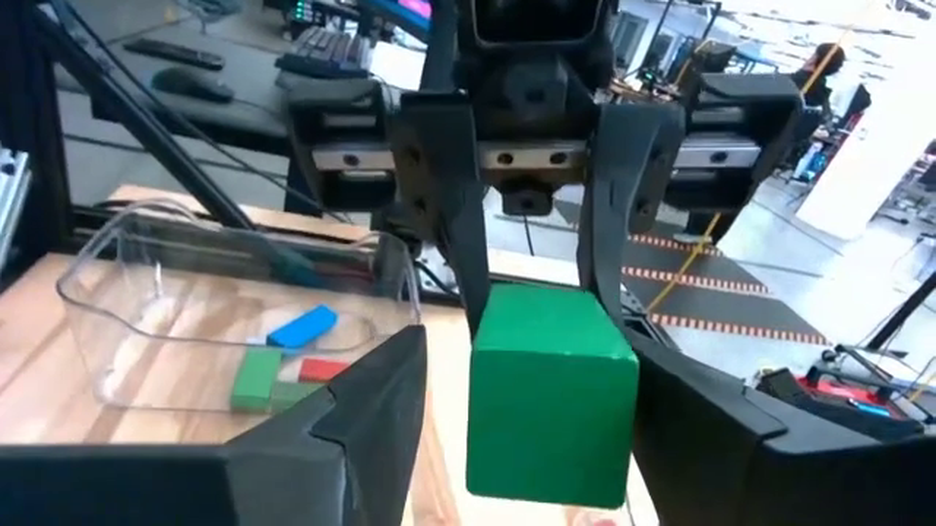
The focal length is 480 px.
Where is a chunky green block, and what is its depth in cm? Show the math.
Pixel: (553, 360)
Opposite edges: (470, 387), (635, 403)
Span in the image = √((635 - 470)² + (403 - 387)²) = 166 px
Real span ≈ 3.0 cm
Distance = focal length × real span / span in the image = 480 × 3.0 / 166 = 8.7 cm
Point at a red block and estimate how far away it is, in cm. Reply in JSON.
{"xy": [319, 370], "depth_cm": 44.4}
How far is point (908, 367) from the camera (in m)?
2.925
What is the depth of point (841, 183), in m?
4.842
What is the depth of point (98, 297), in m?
0.393
